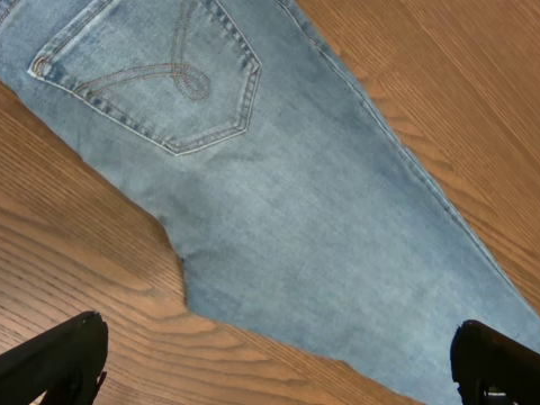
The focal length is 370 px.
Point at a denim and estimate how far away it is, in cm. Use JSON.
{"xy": [199, 96], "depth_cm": 31.4}
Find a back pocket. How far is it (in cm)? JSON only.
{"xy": [154, 60], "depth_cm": 29.9}
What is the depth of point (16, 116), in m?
0.27
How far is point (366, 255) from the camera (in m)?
0.38
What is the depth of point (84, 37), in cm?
27.9
